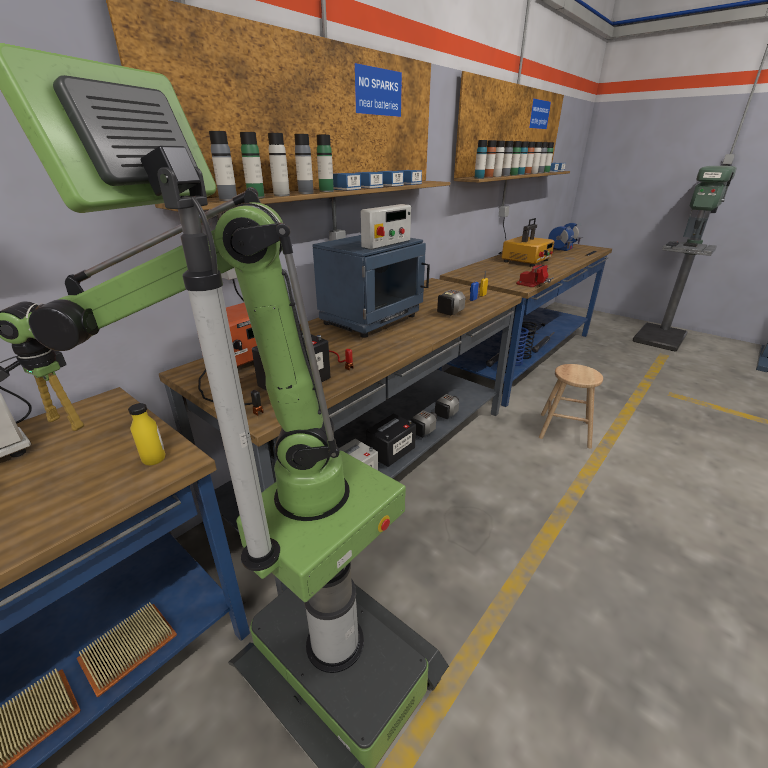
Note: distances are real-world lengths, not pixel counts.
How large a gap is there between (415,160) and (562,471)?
6.834 feet

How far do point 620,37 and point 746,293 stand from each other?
9.163ft

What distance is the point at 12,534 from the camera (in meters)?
1.033

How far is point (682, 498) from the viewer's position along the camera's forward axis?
2.400 meters

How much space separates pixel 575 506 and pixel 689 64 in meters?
4.296

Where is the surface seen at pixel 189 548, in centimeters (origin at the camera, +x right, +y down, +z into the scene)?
(-95.7, 80.9, 209.3)

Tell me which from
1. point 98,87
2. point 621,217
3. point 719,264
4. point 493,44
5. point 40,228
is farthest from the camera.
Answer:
point 621,217

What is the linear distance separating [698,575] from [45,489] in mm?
2583

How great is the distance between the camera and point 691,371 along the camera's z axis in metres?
3.780

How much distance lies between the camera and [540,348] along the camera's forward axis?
12.060ft

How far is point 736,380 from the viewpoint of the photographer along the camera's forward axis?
3.633 meters

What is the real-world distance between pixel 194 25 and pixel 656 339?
14.631 ft

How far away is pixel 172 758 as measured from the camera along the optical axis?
1372mm

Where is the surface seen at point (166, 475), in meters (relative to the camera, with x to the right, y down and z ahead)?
(-0.624, 0.263, 1.221)

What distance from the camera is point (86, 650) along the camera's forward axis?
1.433m

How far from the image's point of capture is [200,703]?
1.508 meters

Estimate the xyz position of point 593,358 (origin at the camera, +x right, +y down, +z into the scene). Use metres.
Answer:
(1.975, -0.240, 4.012)

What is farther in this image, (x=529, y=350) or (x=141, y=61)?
(x=529, y=350)

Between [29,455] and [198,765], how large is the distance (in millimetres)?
1114

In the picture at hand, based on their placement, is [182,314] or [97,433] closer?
[97,433]

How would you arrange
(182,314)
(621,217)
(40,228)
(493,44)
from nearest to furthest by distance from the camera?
(40,228)
(182,314)
(493,44)
(621,217)

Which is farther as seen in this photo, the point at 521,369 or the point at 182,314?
the point at 521,369

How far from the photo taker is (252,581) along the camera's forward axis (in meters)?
1.934
